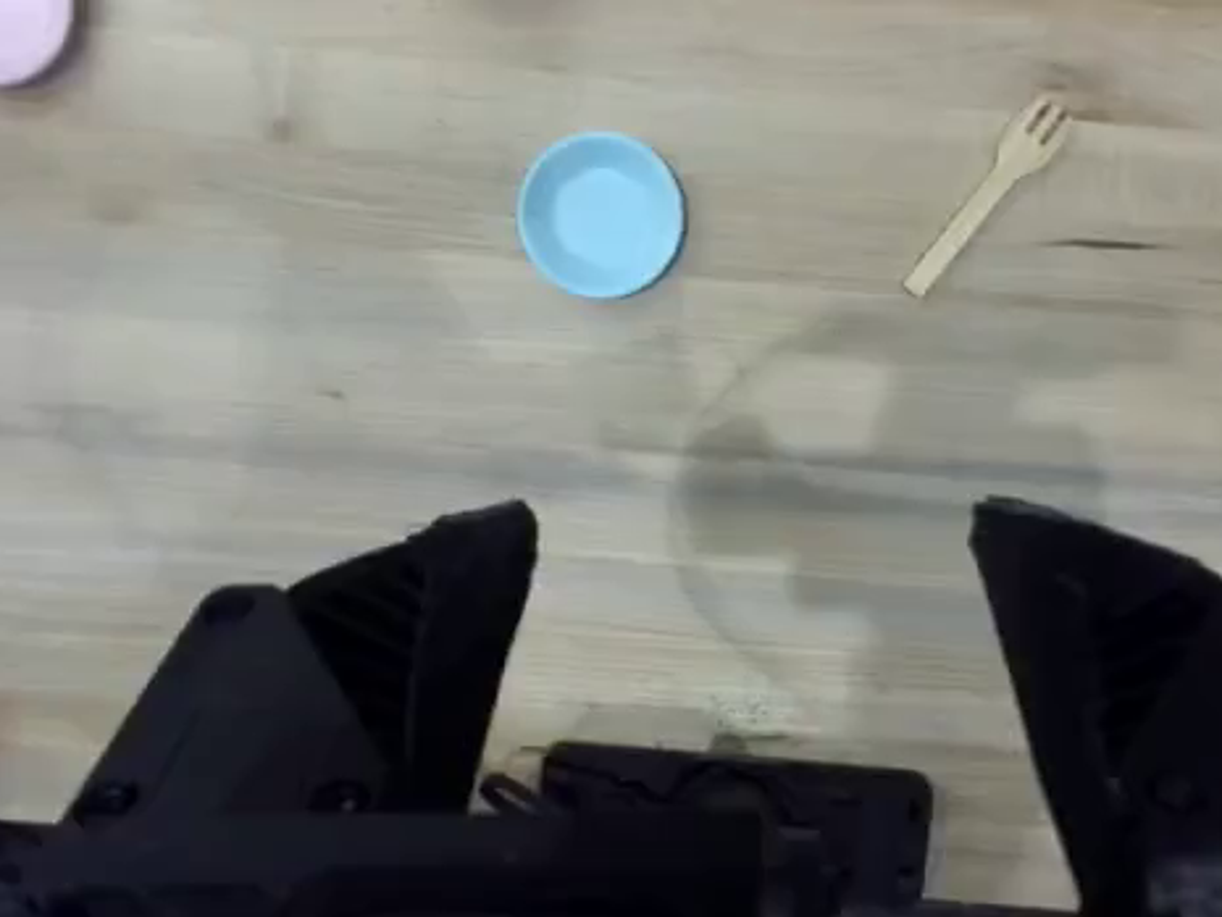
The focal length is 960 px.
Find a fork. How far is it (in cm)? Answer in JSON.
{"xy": [1031, 140], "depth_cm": 46.3}
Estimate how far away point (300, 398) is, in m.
0.479
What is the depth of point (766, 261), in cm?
47.2
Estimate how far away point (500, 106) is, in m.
0.464
